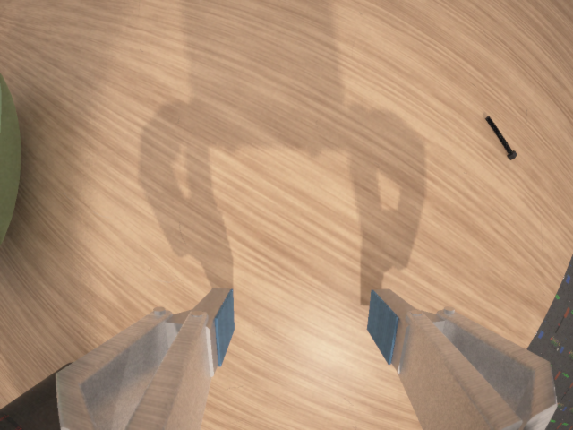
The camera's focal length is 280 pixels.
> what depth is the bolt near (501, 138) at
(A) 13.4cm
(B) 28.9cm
(A)
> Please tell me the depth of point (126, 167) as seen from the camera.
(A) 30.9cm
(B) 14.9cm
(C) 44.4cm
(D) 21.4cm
(B)
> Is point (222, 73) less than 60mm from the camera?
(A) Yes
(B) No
(B)
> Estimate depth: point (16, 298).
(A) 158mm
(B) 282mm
(A)
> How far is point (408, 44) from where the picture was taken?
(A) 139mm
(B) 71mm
(A)
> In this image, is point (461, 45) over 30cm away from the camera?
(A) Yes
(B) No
(B)
